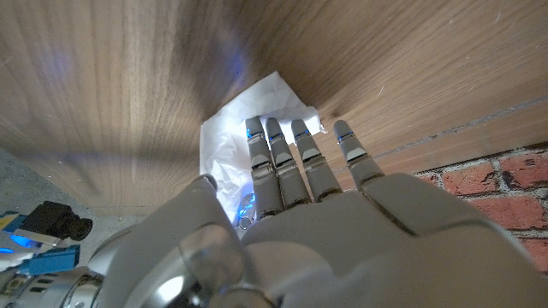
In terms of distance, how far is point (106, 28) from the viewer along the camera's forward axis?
9.2 cm

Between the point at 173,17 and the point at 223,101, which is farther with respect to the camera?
the point at 223,101

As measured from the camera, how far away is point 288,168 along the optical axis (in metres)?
0.110

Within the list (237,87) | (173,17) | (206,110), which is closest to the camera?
(173,17)

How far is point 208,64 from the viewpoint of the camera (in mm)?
116

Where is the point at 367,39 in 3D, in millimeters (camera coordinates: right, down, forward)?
(57, -64, 111)

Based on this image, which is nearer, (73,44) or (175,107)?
(73,44)

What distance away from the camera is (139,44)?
10.0 centimetres

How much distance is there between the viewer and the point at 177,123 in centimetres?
16.8

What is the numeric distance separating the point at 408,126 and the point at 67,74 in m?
0.297

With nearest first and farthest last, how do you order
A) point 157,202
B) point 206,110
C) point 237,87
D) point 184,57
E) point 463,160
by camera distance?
point 184,57 → point 237,87 → point 206,110 → point 463,160 → point 157,202

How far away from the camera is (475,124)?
23.0 centimetres

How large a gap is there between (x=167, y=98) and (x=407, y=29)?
0.516 ft

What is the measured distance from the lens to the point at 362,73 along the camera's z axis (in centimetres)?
13.5

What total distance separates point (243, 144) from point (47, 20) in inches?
4.56

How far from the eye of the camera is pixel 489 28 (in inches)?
4.41

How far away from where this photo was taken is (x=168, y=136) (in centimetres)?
18.6

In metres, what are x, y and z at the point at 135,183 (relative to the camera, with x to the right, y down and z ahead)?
(-0.220, 0.037, 0.313)

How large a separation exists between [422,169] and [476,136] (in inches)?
6.19

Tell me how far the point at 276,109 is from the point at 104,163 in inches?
8.95

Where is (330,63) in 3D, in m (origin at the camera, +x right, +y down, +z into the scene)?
(0.039, -0.057, 0.125)

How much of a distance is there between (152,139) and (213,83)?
103 millimetres

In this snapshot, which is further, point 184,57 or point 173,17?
point 184,57
